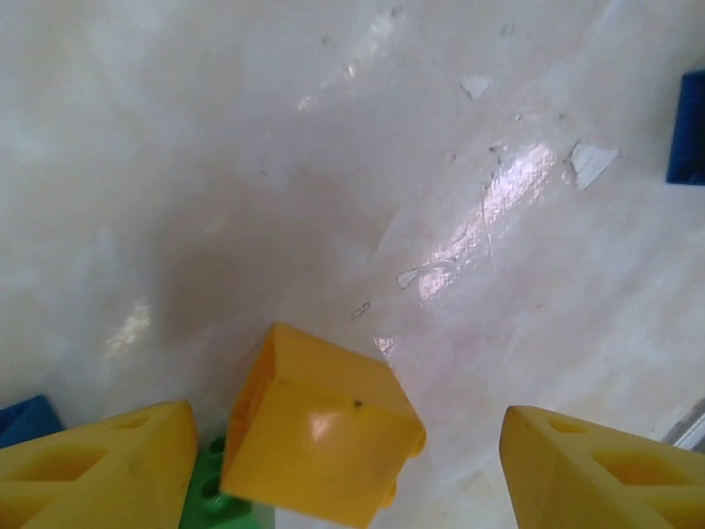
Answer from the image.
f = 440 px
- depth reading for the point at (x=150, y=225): 11.0 cm
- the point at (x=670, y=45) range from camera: 12.1 cm
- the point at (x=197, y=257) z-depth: 11.4 cm
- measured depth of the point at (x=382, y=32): 10.8 cm
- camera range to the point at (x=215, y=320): 11.9 cm
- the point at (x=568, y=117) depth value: 12.1 cm
